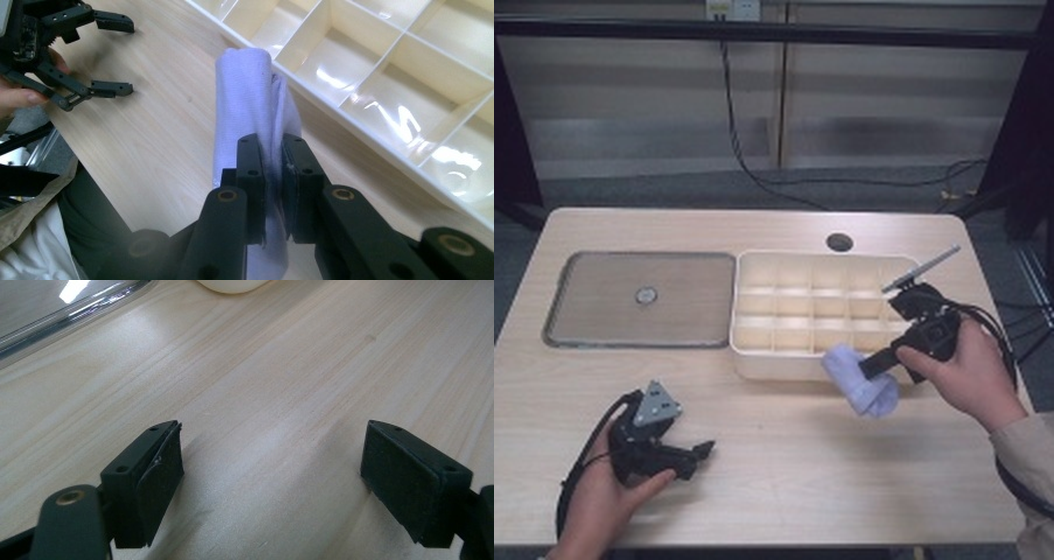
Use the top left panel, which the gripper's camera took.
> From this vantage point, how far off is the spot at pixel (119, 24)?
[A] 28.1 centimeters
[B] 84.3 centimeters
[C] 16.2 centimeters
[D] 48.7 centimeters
[A]
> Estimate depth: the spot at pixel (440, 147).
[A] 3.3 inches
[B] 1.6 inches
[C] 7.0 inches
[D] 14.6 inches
[C]
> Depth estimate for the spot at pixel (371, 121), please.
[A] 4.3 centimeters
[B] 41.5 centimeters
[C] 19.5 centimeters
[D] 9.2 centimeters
[C]
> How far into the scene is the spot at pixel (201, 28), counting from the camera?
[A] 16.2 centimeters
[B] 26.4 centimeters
[B]
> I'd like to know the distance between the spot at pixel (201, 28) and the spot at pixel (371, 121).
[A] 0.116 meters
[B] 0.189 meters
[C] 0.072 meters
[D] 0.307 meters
[B]
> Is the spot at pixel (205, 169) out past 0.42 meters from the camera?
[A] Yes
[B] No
[B]
